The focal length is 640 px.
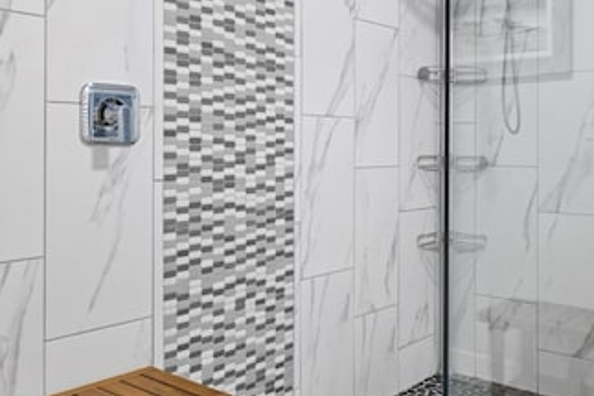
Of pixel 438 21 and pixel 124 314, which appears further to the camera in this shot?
pixel 438 21

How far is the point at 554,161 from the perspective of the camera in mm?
1691

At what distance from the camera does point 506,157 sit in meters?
1.53

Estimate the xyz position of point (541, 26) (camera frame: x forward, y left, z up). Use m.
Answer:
(1.58, -0.64, 0.45)

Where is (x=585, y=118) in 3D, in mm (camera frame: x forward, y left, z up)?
(1804, -858, 234)

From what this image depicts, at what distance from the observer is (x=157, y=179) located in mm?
1959

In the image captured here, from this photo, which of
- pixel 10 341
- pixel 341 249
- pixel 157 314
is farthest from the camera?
pixel 341 249

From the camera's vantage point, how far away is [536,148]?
1.61 metres

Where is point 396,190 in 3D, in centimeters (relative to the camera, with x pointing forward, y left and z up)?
(289, -46, 4)

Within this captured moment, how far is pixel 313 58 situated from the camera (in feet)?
8.02

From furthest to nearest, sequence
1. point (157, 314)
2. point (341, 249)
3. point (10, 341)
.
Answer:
point (341, 249), point (157, 314), point (10, 341)

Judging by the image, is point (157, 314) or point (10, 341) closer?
point (10, 341)

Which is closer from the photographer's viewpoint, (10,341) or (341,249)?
(10,341)

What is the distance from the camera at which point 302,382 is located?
2.49 m

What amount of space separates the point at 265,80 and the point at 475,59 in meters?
0.98

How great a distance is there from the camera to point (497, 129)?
1.50m

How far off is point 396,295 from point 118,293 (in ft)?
4.63

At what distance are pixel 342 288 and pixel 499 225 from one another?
1.20 m

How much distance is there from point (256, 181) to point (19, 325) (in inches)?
34.4

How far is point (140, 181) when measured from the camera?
6.29 feet

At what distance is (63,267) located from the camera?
177 centimetres

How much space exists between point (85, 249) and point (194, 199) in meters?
0.38

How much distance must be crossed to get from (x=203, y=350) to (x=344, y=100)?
1113 mm
